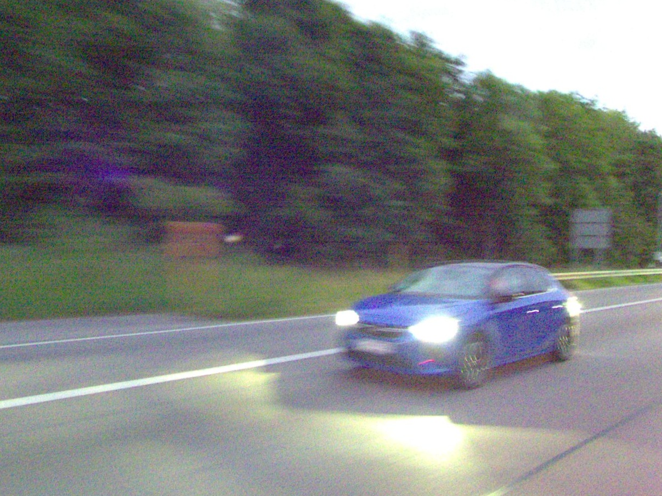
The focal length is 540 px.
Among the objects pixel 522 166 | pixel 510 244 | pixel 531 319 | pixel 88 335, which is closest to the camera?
pixel 531 319

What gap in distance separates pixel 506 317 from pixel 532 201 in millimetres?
35626

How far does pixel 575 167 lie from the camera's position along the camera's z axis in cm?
5275

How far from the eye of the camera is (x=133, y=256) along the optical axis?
17450 mm

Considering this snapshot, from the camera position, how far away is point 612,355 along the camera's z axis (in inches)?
336

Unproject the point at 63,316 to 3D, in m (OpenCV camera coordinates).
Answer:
(-6.07, 1.49, 11.83)

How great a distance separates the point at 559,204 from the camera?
46.5 meters

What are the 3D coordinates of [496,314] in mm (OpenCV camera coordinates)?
(1930, 758, 6623)

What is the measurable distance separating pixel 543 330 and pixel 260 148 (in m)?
24.2

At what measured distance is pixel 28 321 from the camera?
1111cm

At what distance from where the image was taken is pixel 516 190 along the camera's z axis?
38562 millimetres

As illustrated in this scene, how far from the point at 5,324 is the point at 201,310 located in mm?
4075

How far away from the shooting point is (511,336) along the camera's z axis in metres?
6.88

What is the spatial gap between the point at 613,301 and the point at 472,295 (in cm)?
1397

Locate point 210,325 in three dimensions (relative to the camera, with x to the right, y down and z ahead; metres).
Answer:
(-2.53, 1.56, 11.24)

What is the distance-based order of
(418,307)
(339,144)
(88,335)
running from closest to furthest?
(418,307) < (88,335) < (339,144)

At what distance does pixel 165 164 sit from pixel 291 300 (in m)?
11.1

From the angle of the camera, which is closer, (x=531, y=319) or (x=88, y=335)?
(x=531, y=319)

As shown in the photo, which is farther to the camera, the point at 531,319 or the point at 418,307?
the point at 531,319

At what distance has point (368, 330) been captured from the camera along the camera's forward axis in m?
6.94

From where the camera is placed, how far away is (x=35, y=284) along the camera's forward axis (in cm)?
1180

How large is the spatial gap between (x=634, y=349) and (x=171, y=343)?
295 inches

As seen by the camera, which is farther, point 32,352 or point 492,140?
point 492,140
